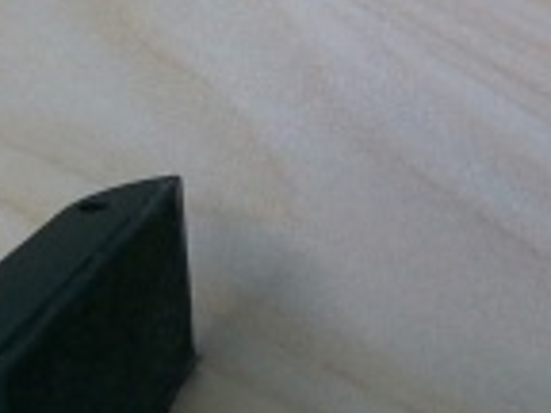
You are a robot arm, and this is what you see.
Q: How far apart are point column 445, row 120 and point column 308, row 296 in real space, point to point in cm? Tell me briefly.
A: A string stretched from point column 445, row 120 to point column 308, row 296 would measure 3 cm.
Q: Estimate how far from the lens point column 227, row 254 is. [cm] Tell me briefly.
A: In this image, the depth of point column 227, row 254 is roughly 11 cm.
Q: Point column 246, row 185 — depth in cm? Tell me briefly.
A: The camera sees point column 246, row 185 at a depth of 11 cm.
